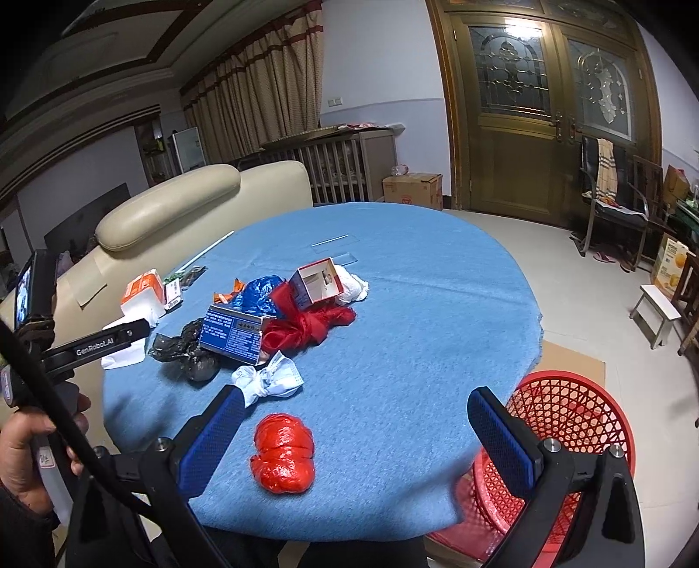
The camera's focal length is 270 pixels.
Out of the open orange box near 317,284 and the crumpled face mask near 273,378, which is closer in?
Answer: crumpled face mask
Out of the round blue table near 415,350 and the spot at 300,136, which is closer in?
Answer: round blue table near 415,350
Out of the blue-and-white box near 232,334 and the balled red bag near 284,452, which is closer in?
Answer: balled red bag
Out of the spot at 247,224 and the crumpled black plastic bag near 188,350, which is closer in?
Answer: crumpled black plastic bag near 188,350
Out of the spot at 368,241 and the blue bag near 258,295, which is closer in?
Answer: blue bag near 258,295
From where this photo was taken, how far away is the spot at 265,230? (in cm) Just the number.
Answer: 70.5
